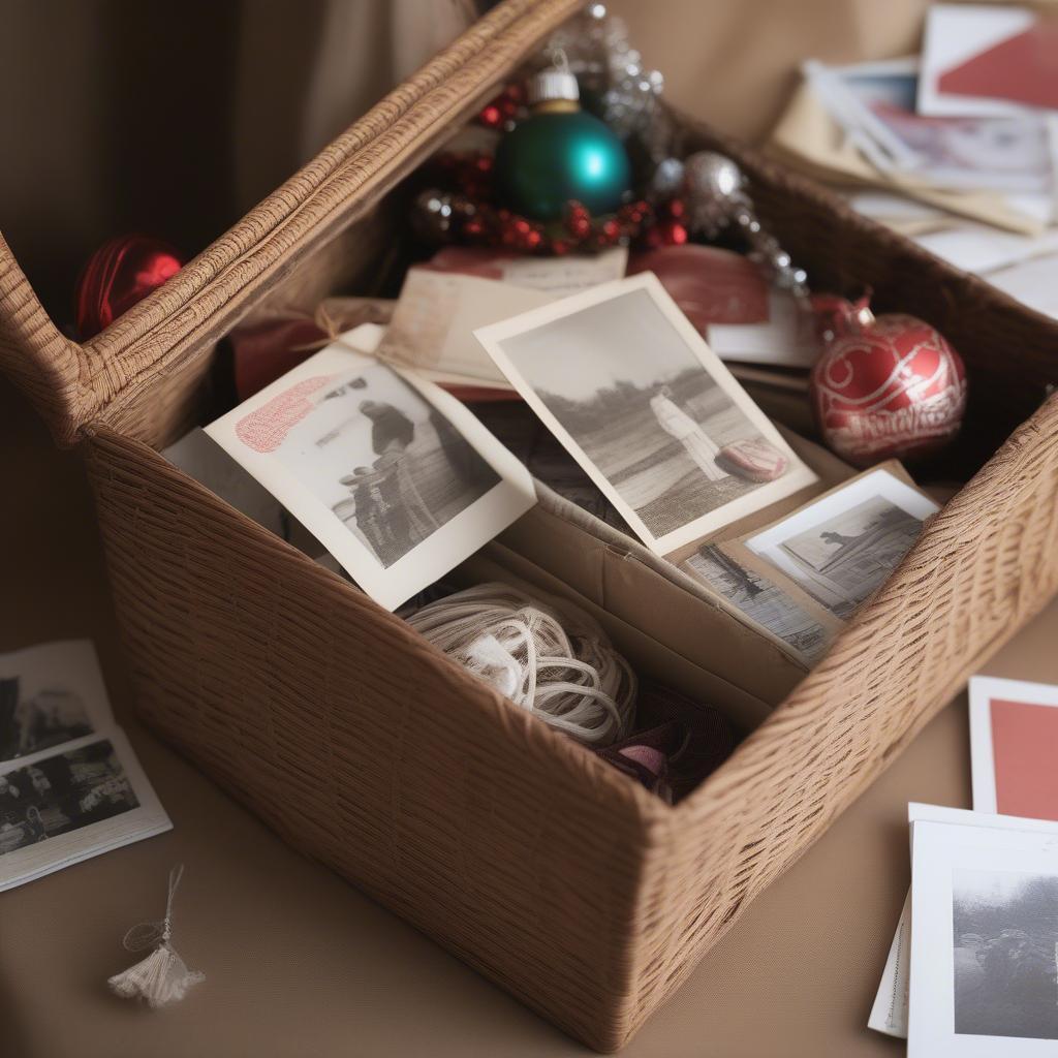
Which object, the ball of white yarn or pixel <1033, 153>, has more distance to the camera?
[1] the ball of white yarn
[2] pixel <1033, 153>
[2] pixel <1033, 153>
what depth is the photo of two people near <402, 467> at
[1] 78.1 centimetres
[2] 39.2 centimetres
[1] 78.1 centimetres
distance from camera to the red berry garland?
[1] 139.2 centimetres
[2] 217.5 centimetres
[3] 89.1 centimetres
[3] 89.1 centimetres
How far apart are the polaroid photo near <647, 411> and the ball of white yarn near <536, 657> in real space, point to point?
[1] 28.0 centimetres
[2] 13.1 centimetres
[3] 19.2 centimetres
[2] 13.1 centimetres
